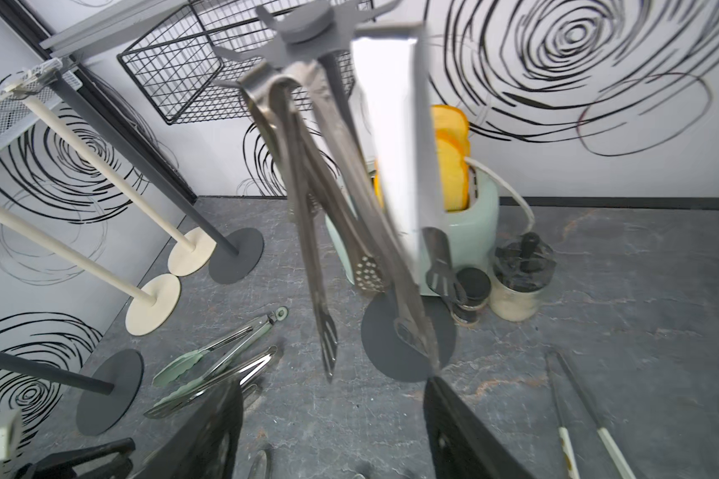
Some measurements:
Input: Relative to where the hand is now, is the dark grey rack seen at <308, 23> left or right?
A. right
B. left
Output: B
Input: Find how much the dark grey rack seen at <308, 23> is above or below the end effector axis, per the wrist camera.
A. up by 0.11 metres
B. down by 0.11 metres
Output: A
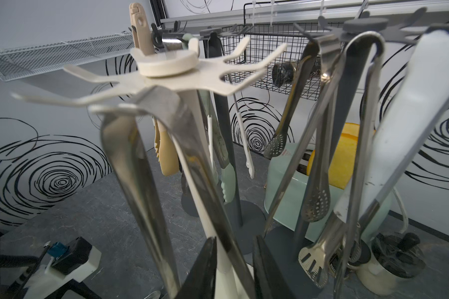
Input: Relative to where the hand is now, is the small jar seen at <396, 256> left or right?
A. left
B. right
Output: B
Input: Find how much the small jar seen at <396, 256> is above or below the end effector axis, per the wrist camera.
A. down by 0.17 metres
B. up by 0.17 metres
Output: A
